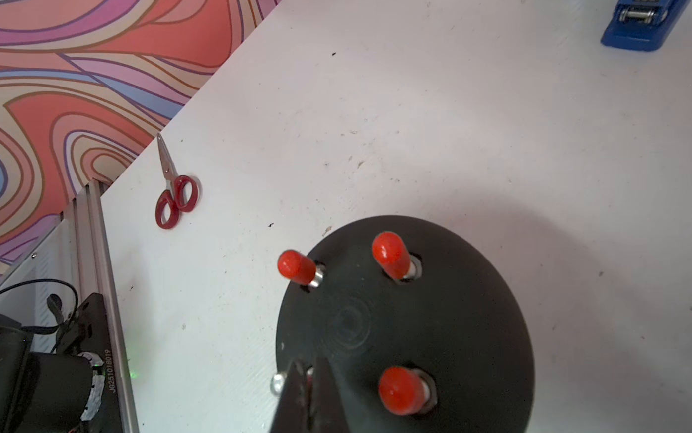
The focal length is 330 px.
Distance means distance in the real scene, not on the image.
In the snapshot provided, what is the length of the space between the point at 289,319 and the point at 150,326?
26.6cm

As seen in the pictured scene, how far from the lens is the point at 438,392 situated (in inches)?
4.90

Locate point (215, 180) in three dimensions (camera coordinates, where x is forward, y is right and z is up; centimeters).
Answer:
(38.0, -15.6, 4.1)

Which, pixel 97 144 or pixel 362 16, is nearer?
pixel 362 16

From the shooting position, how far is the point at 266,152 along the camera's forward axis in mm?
362

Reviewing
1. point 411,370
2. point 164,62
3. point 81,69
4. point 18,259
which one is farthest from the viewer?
point 18,259

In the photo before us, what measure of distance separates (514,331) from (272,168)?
0.268 m

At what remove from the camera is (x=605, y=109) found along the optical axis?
0.796 ft

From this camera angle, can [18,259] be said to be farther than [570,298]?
Yes

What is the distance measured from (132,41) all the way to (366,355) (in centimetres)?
51.1

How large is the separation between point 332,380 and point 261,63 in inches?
16.87

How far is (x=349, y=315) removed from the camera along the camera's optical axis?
0.442ft

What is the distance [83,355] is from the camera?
1.073 feet

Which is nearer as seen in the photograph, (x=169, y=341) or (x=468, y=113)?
(x=468, y=113)

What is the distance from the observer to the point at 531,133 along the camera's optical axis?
0.256 m

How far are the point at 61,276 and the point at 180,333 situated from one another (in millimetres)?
257

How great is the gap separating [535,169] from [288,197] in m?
0.206

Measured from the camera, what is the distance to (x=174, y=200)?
0.387 m

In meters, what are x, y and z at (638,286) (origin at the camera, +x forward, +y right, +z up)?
(0.204, 0.159, -0.034)

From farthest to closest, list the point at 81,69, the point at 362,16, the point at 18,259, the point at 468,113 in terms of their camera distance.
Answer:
1. the point at 18,259
2. the point at 81,69
3. the point at 362,16
4. the point at 468,113

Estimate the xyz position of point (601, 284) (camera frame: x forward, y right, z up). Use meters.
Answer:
(0.211, 0.145, -0.035)

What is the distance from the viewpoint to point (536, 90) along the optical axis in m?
0.267

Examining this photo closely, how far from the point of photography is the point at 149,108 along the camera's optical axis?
492mm
